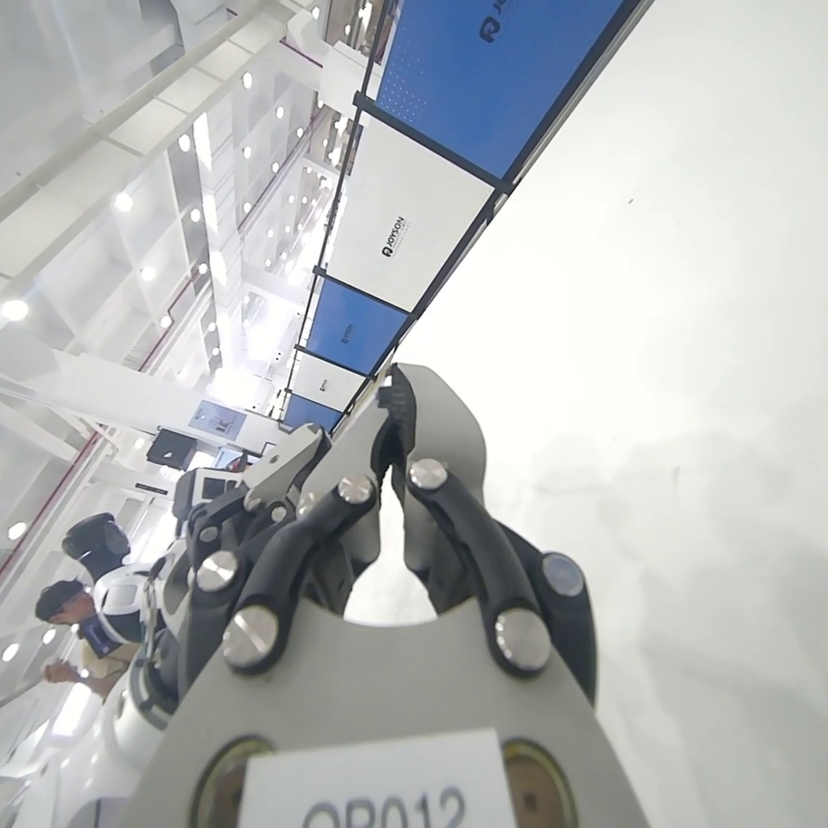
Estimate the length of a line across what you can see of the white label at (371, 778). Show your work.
Actual span ≈ 3.4 cm
Edge pixels: (245, 778), (505, 778)
Apparent span = 505 - 245 = 260 px
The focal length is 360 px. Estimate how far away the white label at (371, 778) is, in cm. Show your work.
Depth = focal length × actual span / apparent span = 360 × 3.4 / 260 = 4.7 cm
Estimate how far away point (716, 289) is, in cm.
14.8
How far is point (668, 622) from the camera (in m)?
0.12
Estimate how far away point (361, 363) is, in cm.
391.6
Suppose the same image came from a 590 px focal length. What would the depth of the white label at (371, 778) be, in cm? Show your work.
Depth = focal length × actual span / apparent span = 590 × 3.4 / 260 = 7.7 cm
